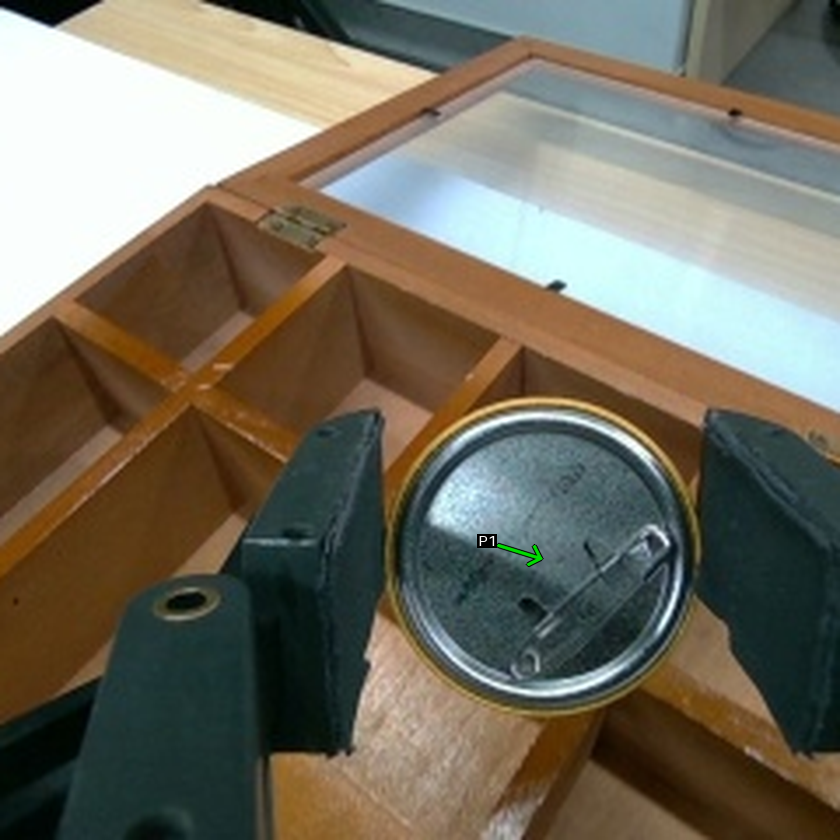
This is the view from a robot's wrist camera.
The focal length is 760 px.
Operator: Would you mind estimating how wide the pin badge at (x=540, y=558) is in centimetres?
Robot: I'd put it at 4 centimetres.
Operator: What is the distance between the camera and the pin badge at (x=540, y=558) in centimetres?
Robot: Roughly 9 centimetres.
